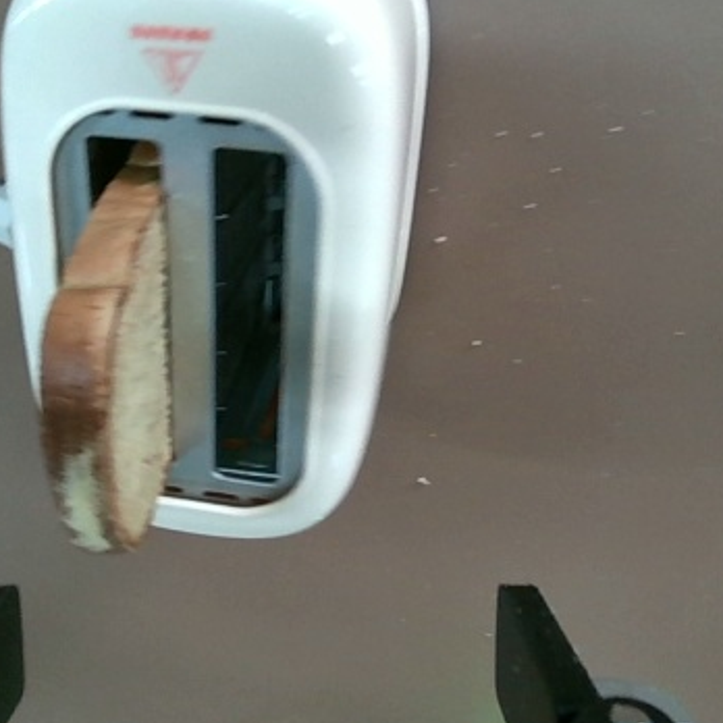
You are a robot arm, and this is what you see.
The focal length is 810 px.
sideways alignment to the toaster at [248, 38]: Left: 0.8 centimetres.
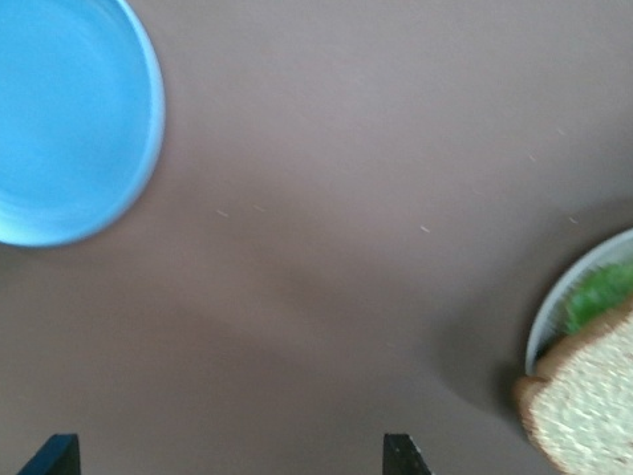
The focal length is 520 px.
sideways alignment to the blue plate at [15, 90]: Left: 16.5 centimetres.
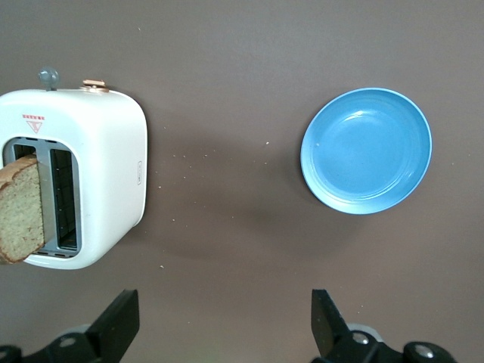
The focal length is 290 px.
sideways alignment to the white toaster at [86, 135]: Left: 16.6 centimetres.
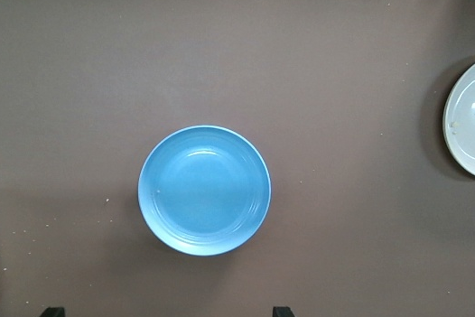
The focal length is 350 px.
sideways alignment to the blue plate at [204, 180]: Right: 2.8 centimetres.
